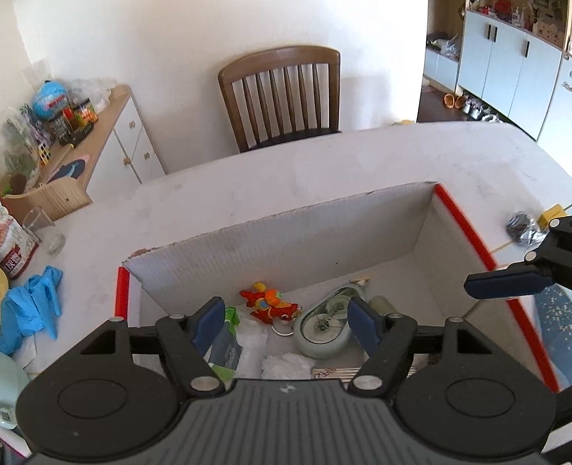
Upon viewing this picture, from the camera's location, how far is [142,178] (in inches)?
31.36

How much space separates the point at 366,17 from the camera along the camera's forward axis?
0.831 metres

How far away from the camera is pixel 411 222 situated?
0.246 metres

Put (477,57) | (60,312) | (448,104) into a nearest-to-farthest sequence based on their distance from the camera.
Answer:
(60,312) → (477,57) → (448,104)

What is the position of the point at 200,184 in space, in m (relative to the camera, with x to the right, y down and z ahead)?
(-0.133, -0.074, 0.414)

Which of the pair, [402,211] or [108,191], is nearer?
[402,211]

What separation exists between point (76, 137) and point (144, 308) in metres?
0.667

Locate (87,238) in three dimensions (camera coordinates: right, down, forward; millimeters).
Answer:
(-328, 10, 373)

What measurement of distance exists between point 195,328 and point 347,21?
1.170m

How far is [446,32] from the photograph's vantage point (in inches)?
79.53

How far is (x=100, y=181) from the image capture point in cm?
51.0

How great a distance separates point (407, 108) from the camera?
4.031 ft

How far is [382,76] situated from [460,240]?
1.164 metres

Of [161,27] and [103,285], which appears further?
[161,27]

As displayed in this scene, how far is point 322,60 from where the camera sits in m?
0.856

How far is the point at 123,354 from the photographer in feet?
0.218

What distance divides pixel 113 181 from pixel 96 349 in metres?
0.641

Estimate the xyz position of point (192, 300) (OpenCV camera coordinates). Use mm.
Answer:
(-90, 65, 251)

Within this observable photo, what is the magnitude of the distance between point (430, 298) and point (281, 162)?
29.2 centimetres

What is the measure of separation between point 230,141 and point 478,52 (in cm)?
224.3

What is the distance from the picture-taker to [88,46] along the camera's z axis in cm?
61.2

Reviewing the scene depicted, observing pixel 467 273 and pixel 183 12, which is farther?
pixel 183 12

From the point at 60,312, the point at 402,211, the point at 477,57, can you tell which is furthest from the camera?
the point at 477,57
